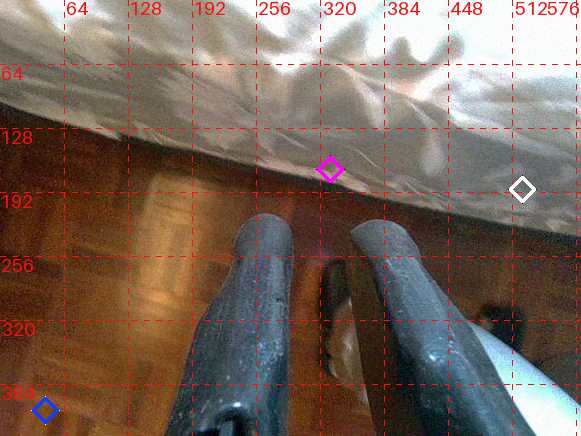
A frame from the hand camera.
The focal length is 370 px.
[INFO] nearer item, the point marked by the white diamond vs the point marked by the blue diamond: the point marked by the white diamond
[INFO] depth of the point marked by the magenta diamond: 46.2 cm
